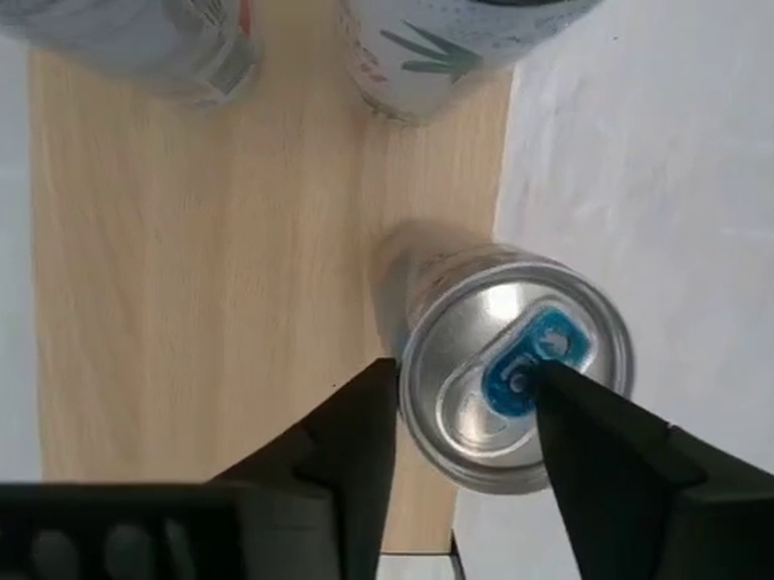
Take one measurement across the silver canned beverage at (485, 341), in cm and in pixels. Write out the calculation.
Physical span ≈ 4.8 cm
Endpoints: (408, 429), (556, 261)
Apparent span = √((556 - 408)² + (429 - 261)²) = 224 px
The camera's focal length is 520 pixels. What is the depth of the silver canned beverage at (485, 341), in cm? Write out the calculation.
Distance = focal length × physical span / apparent span = 520 × 4.8 / 224 = 11.1 cm
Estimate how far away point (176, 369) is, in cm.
23.5
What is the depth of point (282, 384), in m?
0.243
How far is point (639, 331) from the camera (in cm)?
31.0
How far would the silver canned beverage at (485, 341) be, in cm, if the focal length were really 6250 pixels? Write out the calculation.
Distance = focal length × physical span / apparent span = 6250 × 4.8 / 224 = 133.9 cm
